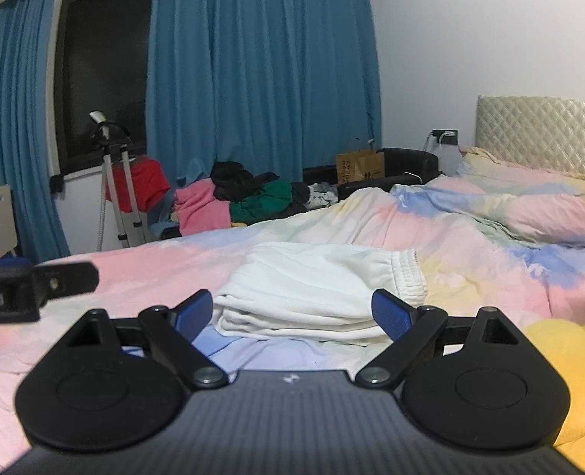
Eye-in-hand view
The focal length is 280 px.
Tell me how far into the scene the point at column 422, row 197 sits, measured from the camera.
about 907 mm

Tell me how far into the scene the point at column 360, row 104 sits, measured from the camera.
about 1773 mm

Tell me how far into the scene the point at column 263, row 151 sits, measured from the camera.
about 1747 mm

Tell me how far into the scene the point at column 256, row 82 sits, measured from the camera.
about 1582 mm

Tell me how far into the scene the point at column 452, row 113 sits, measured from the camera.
about 1302 mm

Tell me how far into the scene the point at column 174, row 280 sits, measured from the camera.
about 557 mm

